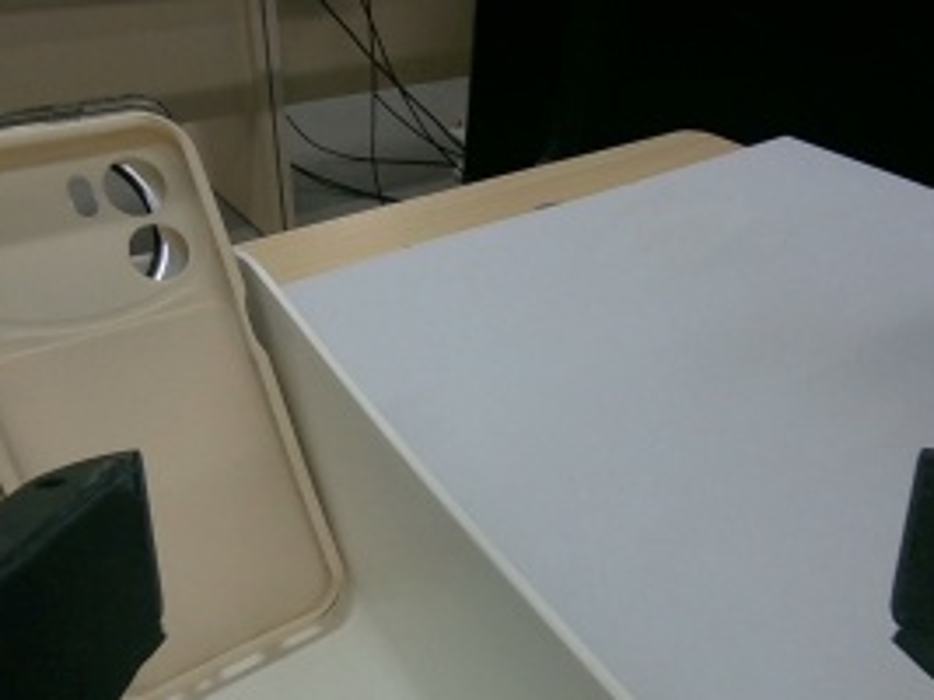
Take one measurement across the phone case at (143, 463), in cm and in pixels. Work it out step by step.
True span ≈ 18.0 cm
Edges: (22, 114), (219, 683)
Apparent span = √((219 − 22)² + (683 − 114)²) = 602 px
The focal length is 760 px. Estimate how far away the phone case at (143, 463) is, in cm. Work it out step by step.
Distance from the camera = focal length × true span / apparent span = 760 × 18.0 / 602 = 22.7 cm
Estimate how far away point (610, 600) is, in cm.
27.3
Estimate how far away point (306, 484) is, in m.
0.250
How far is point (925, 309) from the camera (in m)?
0.439
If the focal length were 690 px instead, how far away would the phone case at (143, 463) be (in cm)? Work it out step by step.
Distance from the camera = focal length × true span / apparent span = 690 × 18.0 / 602 = 20.6 cm
